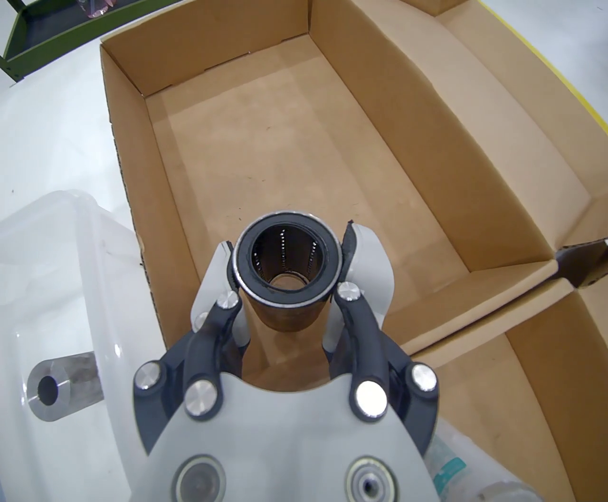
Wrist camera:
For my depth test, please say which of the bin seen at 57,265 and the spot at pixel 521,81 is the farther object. spot at pixel 521,81
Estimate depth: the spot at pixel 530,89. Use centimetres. 23.2
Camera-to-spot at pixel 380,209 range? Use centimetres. 19.1
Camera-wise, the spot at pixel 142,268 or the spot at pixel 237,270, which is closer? spot at pixel 237,270
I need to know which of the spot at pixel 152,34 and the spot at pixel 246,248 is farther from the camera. spot at pixel 152,34
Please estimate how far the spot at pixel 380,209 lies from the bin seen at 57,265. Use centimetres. 26.8
